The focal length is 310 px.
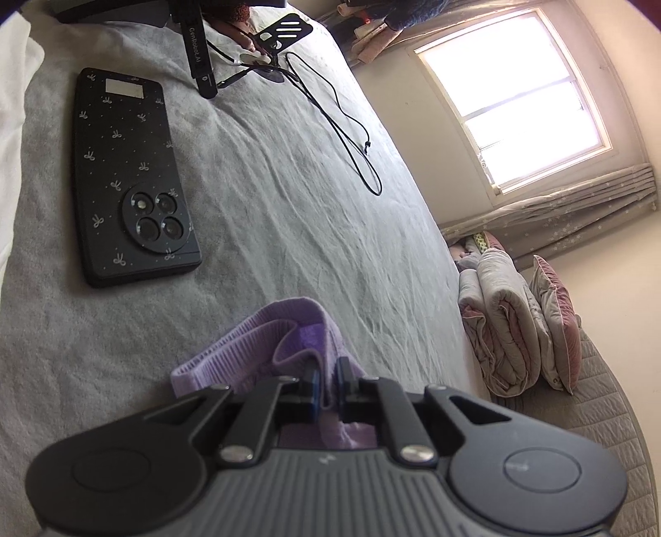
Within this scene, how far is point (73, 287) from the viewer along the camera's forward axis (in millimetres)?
107

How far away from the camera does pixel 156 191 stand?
0.513 feet

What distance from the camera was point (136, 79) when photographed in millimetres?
157

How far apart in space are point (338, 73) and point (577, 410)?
1641 millimetres

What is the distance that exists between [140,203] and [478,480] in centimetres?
18.8

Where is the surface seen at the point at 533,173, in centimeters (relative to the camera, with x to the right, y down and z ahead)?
(174.4, -99.1, 202.6)

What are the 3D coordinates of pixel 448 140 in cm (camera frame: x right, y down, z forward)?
(96.8, -118.5, 208.9)

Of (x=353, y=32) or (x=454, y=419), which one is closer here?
(x=454, y=419)

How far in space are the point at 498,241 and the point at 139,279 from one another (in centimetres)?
260.3

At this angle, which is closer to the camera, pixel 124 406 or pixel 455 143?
pixel 124 406

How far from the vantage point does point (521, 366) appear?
1043 millimetres

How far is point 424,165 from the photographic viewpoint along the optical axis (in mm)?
2222

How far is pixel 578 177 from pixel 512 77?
0.981 meters

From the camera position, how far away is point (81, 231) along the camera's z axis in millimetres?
112

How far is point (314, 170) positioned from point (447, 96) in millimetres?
2291

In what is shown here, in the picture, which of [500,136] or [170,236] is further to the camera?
[500,136]

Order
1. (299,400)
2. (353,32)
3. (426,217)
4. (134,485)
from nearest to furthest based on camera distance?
1. (134,485)
2. (299,400)
3. (426,217)
4. (353,32)

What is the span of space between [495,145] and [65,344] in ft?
9.146

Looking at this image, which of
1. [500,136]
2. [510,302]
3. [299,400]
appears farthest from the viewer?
[500,136]

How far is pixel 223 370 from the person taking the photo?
15.2 centimetres

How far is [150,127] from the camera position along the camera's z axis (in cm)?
16.2

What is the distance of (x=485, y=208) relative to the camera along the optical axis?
2215 mm

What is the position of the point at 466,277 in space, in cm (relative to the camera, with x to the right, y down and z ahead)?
(67.4, -6.5, 137.9)
